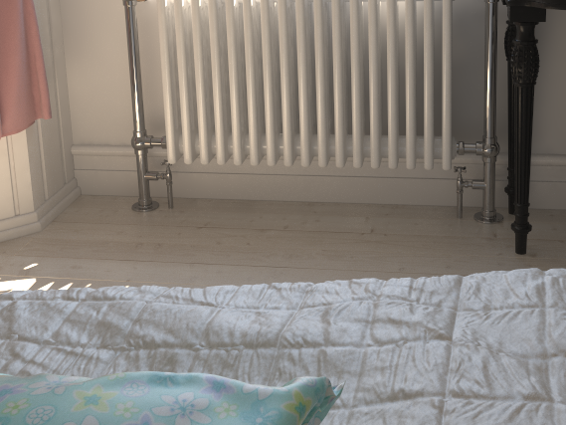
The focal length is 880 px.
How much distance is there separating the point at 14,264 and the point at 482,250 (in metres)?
1.19

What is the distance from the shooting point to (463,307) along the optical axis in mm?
875

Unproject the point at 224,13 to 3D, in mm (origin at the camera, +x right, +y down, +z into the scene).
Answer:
(-163, -544, 2371)

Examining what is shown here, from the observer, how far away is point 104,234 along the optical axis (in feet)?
8.03

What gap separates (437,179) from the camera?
251 cm

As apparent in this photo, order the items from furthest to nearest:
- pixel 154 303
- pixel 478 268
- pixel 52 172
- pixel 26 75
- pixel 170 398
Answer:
pixel 52 172, pixel 26 75, pixel 478 268, pixel 154 303, pixel 170 398

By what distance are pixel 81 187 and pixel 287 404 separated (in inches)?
87.5

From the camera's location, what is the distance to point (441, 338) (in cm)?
80

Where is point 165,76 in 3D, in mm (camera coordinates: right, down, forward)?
(-322, -370, 2382)

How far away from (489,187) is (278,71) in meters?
0.66

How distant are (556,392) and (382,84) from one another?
1.80 metres

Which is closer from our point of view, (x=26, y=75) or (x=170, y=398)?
(x=170, y=398)

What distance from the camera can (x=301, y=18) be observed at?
7.39ft

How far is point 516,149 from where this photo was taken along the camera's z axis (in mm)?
2130

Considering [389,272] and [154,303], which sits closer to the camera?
[154,303]

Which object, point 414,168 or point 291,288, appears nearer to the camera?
point 291,288

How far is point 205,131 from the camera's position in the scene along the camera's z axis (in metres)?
2.42

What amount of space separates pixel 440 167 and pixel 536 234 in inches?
12.9

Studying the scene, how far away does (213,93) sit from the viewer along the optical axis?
2.38 meters

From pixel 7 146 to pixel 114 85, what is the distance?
0.38 m

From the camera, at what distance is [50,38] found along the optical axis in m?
2.50

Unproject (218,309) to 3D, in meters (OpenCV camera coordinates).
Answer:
(-0.07, 0.10, 0.93)

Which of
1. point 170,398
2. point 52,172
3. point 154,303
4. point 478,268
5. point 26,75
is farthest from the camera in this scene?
point 52,172
